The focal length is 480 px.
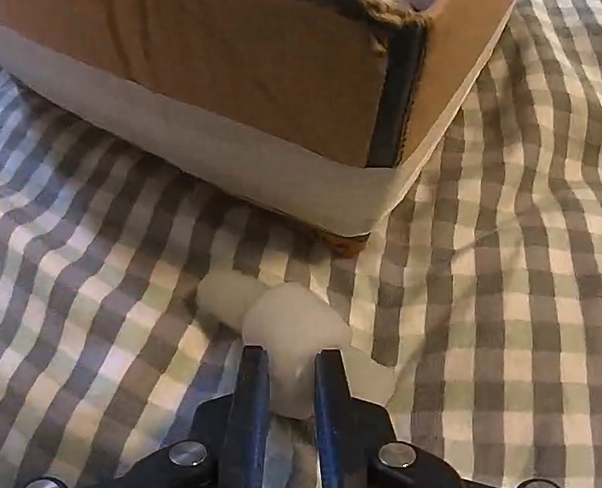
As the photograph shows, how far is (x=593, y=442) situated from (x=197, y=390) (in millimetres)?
121

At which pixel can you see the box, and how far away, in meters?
[214, 84], 0.115 meters

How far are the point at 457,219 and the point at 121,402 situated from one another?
0.133m

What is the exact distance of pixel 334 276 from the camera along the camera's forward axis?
167 mm

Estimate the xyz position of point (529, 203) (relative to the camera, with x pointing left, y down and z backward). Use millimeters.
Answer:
(-90, -16, -172)

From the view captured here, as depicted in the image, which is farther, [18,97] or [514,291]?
[18,97]

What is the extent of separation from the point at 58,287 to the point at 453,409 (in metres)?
0.131

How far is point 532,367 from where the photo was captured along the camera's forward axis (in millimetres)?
132

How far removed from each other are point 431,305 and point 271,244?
0.195ft

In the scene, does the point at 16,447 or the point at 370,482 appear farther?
the point at 16,447

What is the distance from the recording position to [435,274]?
16.0 cm

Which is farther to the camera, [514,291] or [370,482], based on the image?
[514,291]

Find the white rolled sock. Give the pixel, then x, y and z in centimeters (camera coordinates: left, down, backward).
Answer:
[295, 338], at (0.1, 2.5, -12.2)

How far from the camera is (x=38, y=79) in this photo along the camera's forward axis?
16.8 cm

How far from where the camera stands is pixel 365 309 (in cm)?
15.8

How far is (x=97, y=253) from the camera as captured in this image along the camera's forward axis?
161 mm

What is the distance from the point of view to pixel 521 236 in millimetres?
161

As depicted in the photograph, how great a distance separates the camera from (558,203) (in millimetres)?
170

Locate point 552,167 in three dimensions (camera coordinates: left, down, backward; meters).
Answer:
(-0.108, -0.032, -0.182)
